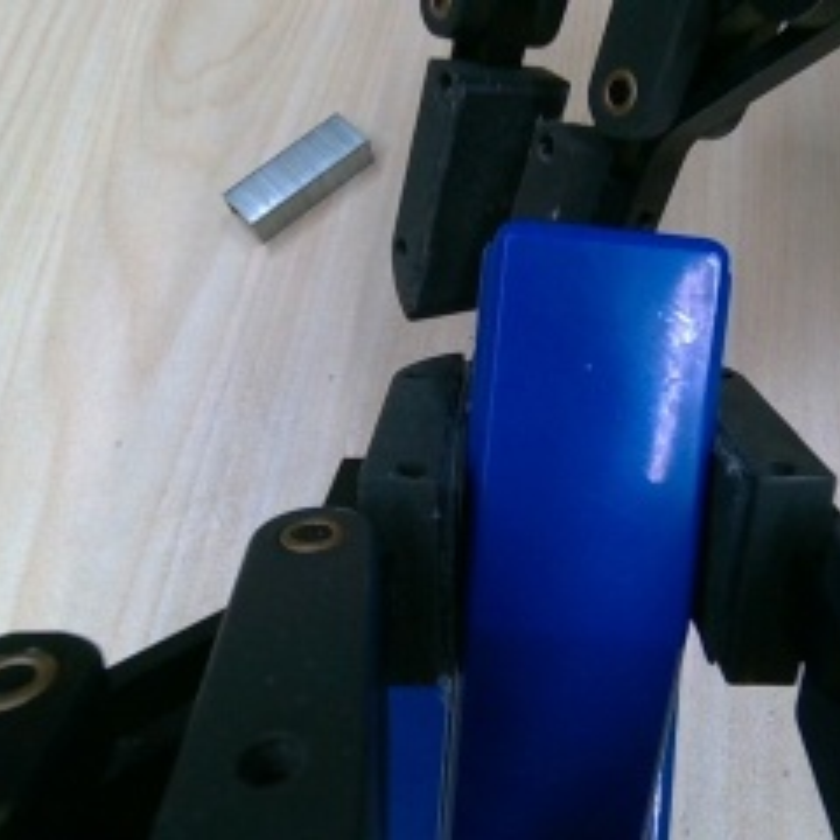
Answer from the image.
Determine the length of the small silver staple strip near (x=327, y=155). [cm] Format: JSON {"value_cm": 3.5}
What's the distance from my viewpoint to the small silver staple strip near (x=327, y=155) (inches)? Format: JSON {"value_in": 7.2}
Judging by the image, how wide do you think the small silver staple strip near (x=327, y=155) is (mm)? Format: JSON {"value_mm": 14}
